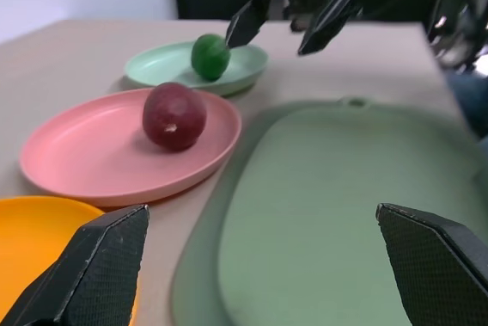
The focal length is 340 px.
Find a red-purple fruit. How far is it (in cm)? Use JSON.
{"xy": [174, 109], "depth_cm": 30.2}
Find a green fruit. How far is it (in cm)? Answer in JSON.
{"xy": [210, 55], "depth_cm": 43.5}
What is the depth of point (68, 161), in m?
0.328
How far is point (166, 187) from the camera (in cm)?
25.8
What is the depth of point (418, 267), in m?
0.080
